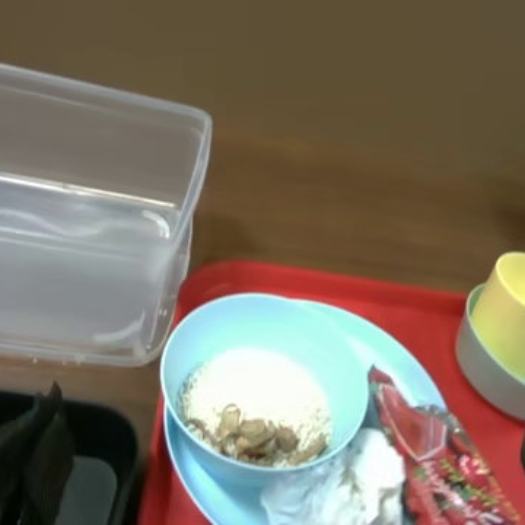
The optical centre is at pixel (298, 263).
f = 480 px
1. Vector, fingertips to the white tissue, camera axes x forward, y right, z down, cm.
(15.2, 2.7, 8.7)
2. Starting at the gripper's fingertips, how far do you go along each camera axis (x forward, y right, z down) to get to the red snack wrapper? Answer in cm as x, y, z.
(17.4, 9.1, 9.9)
